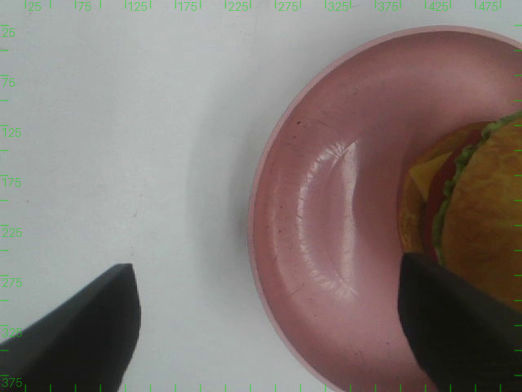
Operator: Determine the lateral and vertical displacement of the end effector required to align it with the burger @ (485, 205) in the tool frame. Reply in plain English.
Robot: The planar move that aligns the end effector with the burger @ (485, 205) is 9.2 centimetres right and 0.4 centimetres up.
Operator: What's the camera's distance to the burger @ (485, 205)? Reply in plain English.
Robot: In this image, the depth of the burger @ (485, 205) is roughly 16.6 centimetres.
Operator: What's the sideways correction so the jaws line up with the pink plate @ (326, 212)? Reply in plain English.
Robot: The lateral offset of the pink plate @ (326, 212) from the gripper fingertips is 4.1 centimetres right.
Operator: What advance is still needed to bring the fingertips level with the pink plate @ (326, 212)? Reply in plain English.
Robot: The approach depth from the fingertips to the pink plate @ (326, 212) is about 11.5 centimetres.
